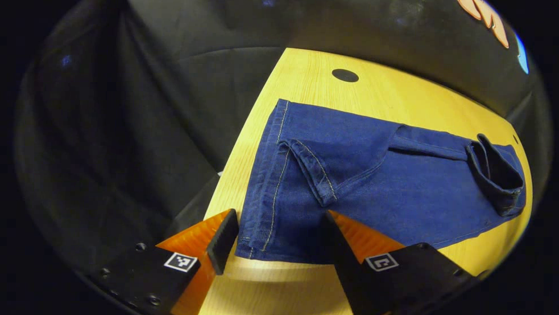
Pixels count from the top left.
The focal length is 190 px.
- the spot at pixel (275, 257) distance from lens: 13.0 cm
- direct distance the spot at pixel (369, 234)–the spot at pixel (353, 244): 1.7 cm
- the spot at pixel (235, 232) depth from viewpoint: 13.4 cm
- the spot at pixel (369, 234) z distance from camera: 9.6 cm
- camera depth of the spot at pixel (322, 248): 13.5 cm
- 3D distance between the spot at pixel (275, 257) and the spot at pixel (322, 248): 4.0 cm
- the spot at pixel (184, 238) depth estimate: 9.1 cm
